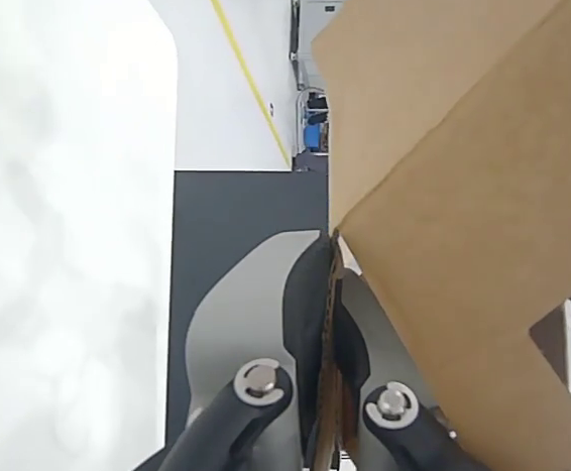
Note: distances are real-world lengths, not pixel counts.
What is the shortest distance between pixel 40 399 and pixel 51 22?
12.18 inches

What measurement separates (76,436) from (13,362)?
11.6 centimetres

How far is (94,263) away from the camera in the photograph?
480mm

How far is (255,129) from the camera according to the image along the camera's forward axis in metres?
4.206

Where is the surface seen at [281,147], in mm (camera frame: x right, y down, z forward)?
(-31, -965, 5465)

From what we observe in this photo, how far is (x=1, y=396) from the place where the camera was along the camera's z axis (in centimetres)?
34.8

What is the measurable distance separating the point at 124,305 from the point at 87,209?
0.398 ft

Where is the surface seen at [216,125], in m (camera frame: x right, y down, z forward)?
(-0.431, -0.690, 3.155)

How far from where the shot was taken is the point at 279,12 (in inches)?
207.82

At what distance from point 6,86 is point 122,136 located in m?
0.172

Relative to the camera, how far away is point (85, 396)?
45.5 centimetres

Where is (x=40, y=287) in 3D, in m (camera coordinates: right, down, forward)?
(-0.197, 0.042, 0.398)

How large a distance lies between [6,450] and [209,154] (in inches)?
109.79

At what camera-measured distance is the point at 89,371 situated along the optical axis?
463mm

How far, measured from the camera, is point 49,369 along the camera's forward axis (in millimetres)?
406

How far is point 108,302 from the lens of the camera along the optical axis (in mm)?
503

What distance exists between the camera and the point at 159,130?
2.076ft
